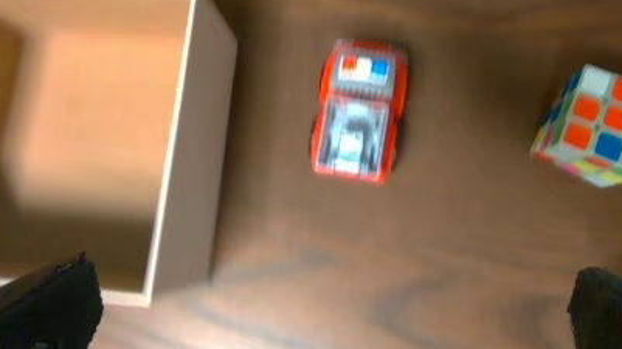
Q1. Select the object farther from the gripper's fingertips: the multicoloured puzzle cube at <602, 126> or the red toy car at <359, 107>.
A1. multicoloured puzzle cube

Q2. Which sideways move, left or right, lines the gripper up with the white-walled container at <194, 151>?
A2. left

